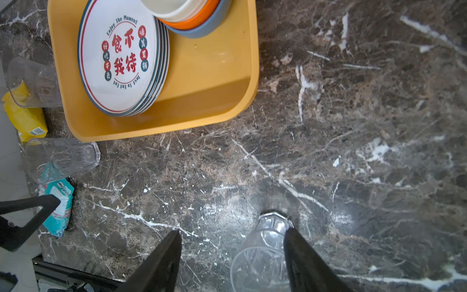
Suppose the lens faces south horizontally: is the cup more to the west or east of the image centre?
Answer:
East.
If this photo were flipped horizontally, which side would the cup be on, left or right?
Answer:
Right.
